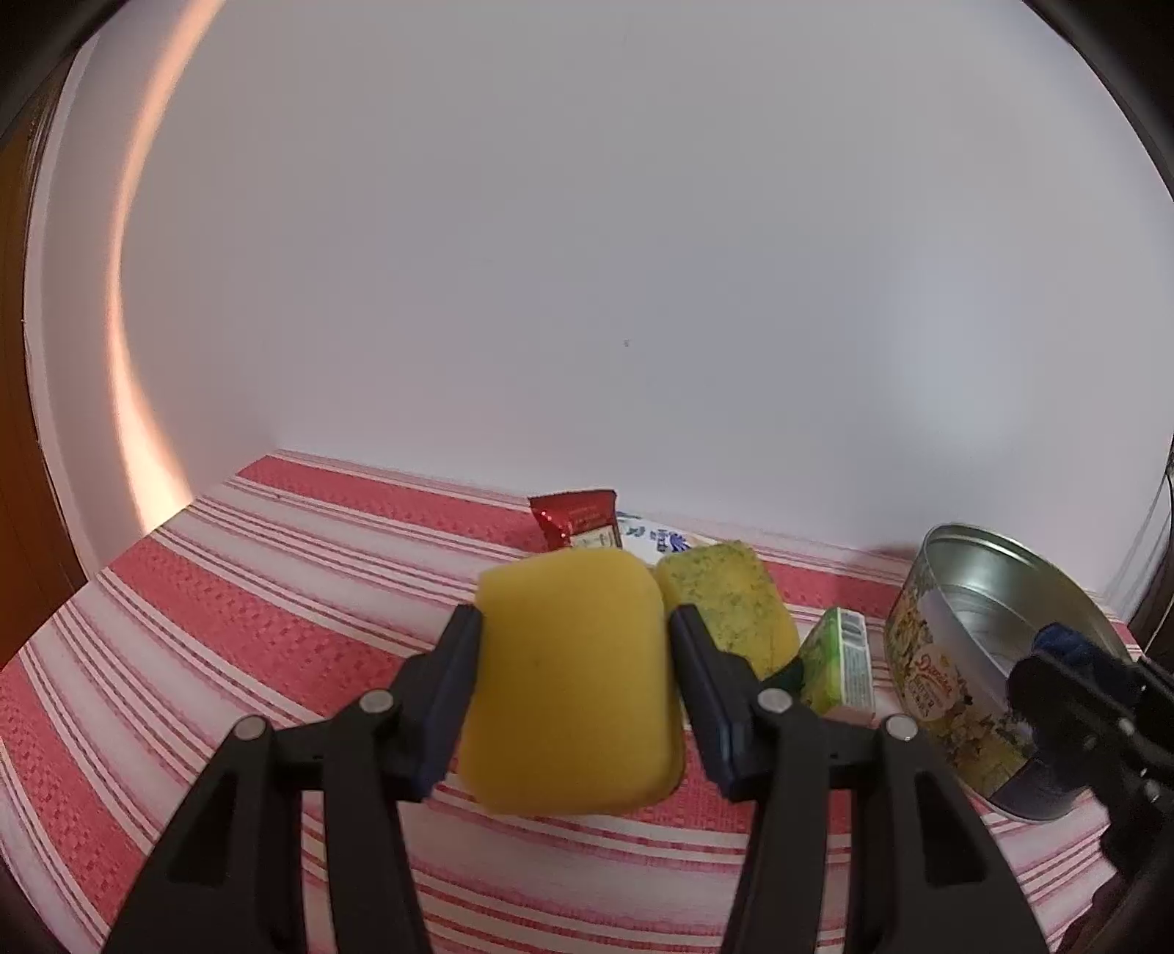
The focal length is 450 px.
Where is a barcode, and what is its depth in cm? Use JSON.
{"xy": [852, 629], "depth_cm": 19.3}
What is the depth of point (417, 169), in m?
0.274
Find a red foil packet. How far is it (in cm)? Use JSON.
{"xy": [577, 518], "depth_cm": 25.8}
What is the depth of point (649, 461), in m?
0.372
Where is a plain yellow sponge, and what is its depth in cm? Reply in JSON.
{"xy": [569, 679], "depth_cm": 9.9}
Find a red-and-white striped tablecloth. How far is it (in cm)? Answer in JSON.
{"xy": [221, 588], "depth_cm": 23.4}
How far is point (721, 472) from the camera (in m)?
0.365
